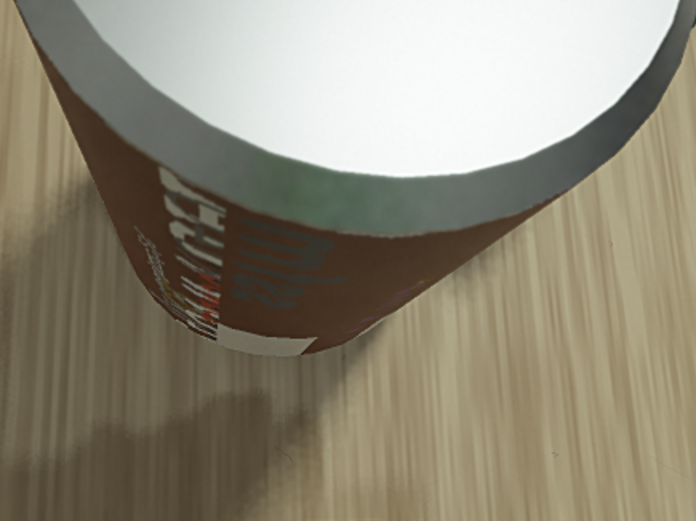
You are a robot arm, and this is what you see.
Is it the point at (36, 277) or the can located at (340, 47) that's closer to the camera? Use a full sentence.
Of the can located at (340, 47) and the point at (36, 277), the one nearer the lens is the can located at (340, 47).
In this picture, how far from the camera is the point at (524, 489), in centimetres? Use a full sentence.
The distance between the lens and the point at (524, 489) is 17.1 centimetres.
How far from the camera would you say the point at (336, 299) is, in centimetres? Use a full sentence.
Along the camera's viewing axis, the point at (336, 299) is 9.8 centimetres out.
Of the point at (184, 347) and the point at (120, 206), which one is farther from the camera? Use a full sentence.
Ranking the point at (120, 206) and the point at (184, 347) by depth, the farther comes out as the point at (184, 347).
